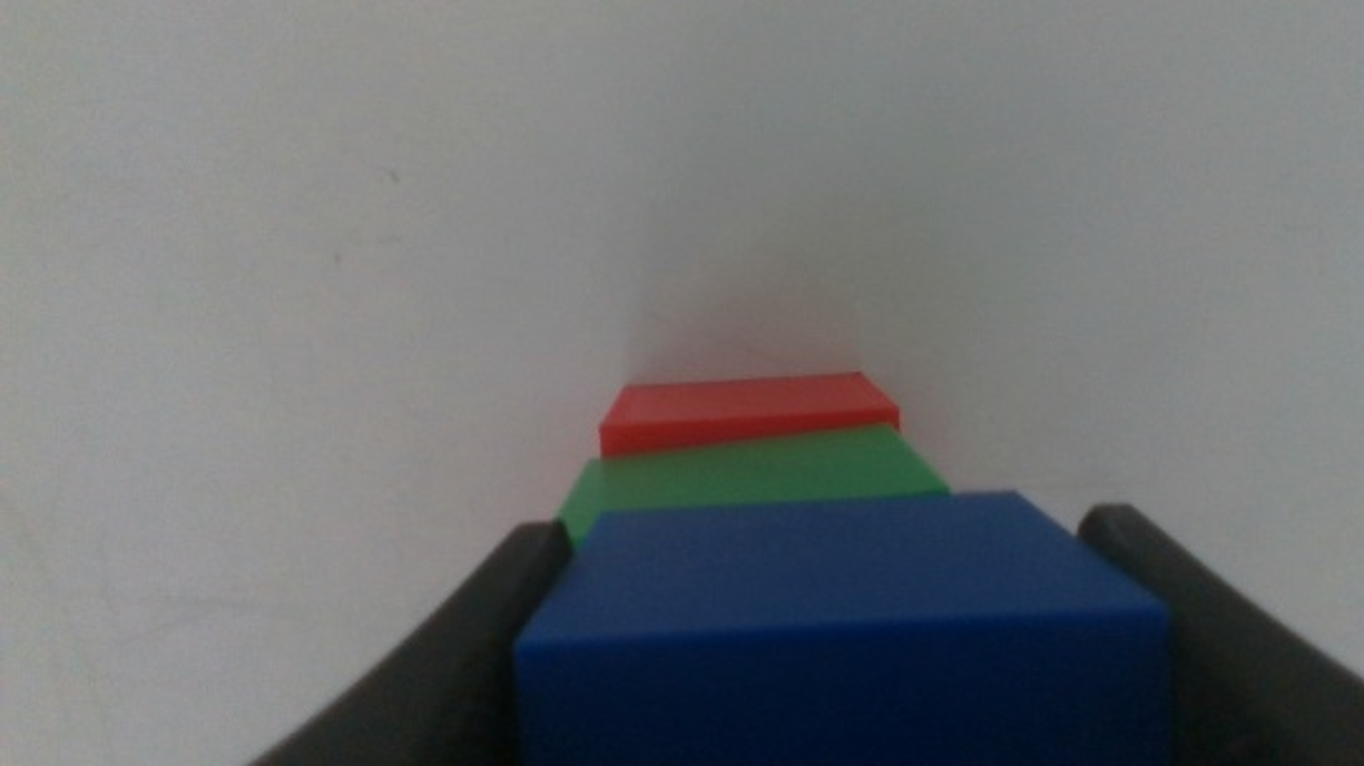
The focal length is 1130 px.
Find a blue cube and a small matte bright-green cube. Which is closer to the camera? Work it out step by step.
Blue cube: at (880, 631), depth ≈ 9.4 cm
Small matte bright-green cube: at (857, 463), depth ≈ 18.7 cm
Comparison: 9.4 < 18.7
Answer: blue cube
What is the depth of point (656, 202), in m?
0.232
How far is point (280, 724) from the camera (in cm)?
23.4
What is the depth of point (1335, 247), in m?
0.241
